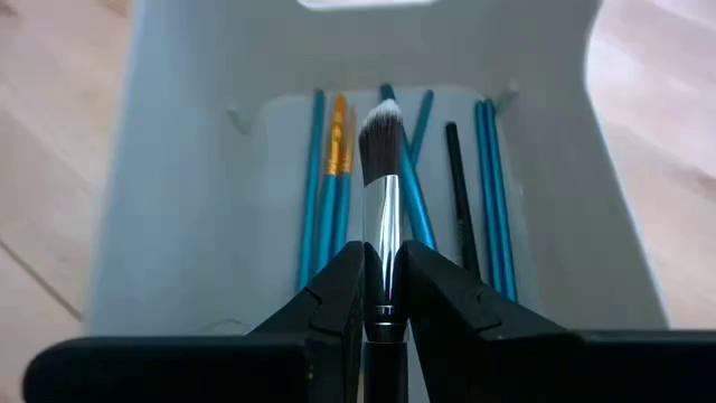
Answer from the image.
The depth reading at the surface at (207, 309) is 15.0 cm.
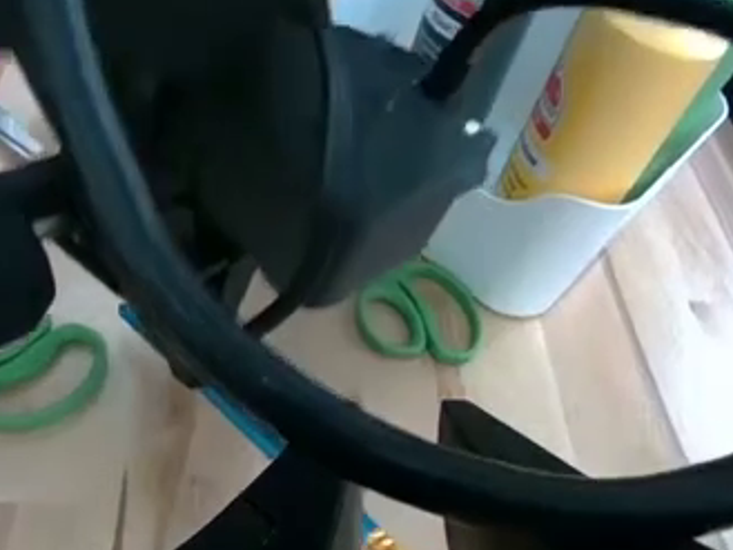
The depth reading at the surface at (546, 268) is 31.1 cm.
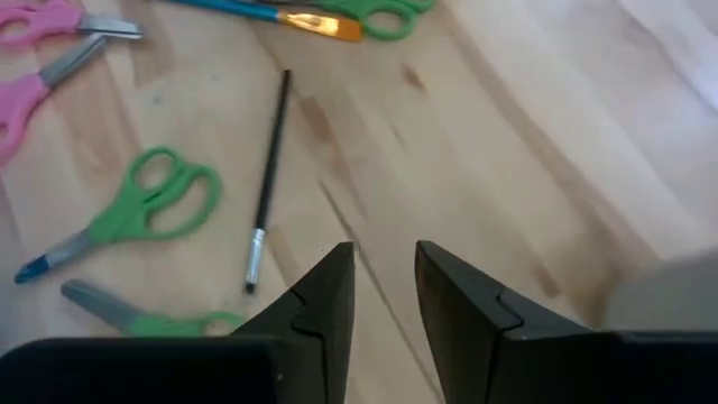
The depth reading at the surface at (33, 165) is 23.0 cm.
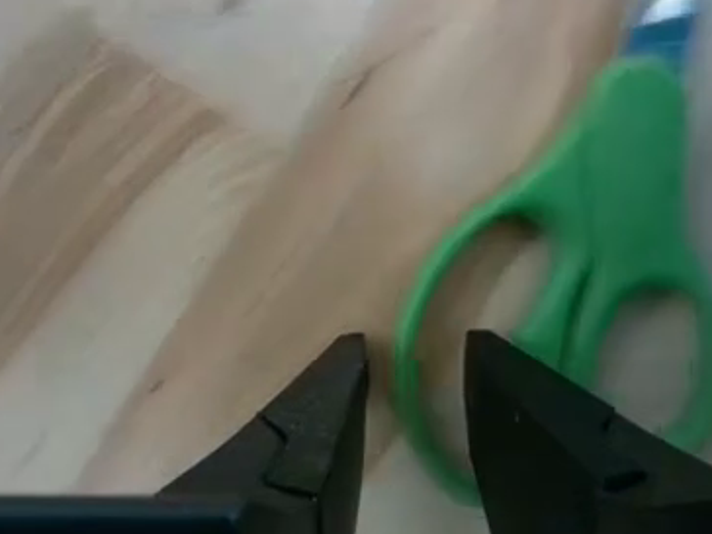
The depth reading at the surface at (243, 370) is 10.6 cm.
